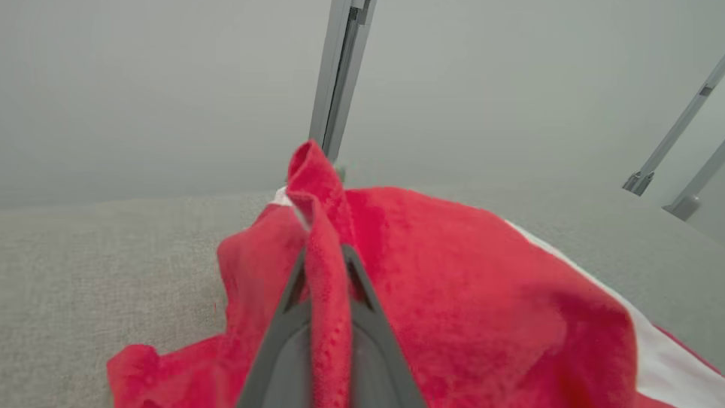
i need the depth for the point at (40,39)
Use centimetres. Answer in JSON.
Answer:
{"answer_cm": 38.8}
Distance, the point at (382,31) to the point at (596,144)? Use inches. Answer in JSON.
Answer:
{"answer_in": 27.8}
